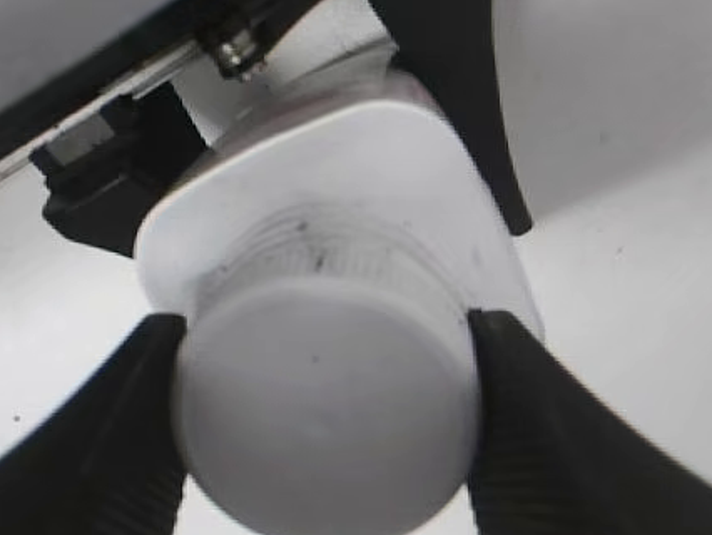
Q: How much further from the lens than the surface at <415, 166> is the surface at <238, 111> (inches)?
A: approx. 3.9 in
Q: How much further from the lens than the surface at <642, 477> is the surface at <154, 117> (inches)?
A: approx. 3.6 in
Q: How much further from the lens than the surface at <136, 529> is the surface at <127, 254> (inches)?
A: approx. 2.7 in
